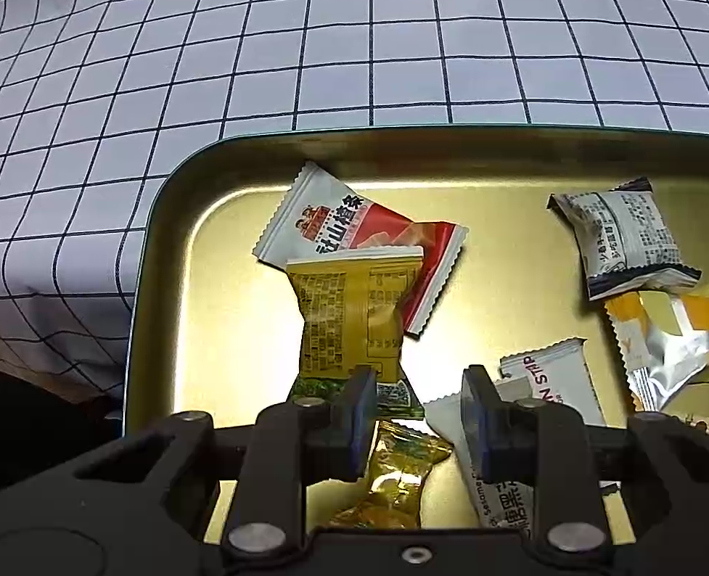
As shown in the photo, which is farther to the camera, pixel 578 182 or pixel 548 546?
pixel 578 182

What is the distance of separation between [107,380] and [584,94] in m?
0.342

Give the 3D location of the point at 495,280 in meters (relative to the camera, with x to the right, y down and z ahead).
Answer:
(0.059, -0.003, 0.222)

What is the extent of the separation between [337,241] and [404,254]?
32mm

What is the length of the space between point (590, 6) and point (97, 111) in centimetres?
32.5

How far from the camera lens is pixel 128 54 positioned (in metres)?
0.321

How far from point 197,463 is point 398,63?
25.9 centimetres

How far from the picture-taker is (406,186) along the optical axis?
23.9cm

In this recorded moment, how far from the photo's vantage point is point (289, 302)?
0.732ft

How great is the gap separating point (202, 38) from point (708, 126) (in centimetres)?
31.7

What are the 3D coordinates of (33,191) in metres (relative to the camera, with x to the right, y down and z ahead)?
(-0.197, -0.054, 0.284)

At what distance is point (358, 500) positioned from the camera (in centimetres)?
18.8

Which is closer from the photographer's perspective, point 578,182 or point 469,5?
point 578,182

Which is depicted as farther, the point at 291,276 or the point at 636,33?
the point at 636,33

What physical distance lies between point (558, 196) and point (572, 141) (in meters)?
0.026

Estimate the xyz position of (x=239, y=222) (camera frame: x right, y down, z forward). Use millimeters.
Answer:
(-52, -29, 237)

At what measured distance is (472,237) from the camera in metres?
0.229

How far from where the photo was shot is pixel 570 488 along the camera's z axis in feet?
0.227

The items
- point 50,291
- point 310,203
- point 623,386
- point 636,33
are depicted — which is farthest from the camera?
point 636,33

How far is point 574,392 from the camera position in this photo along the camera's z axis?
0.191 metres

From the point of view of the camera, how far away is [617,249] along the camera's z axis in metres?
0.197

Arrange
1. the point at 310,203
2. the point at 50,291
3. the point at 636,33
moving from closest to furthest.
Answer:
the point at 310,203 → the point at 50,291 → the point at 636,33

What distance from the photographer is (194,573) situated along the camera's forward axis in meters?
0.055
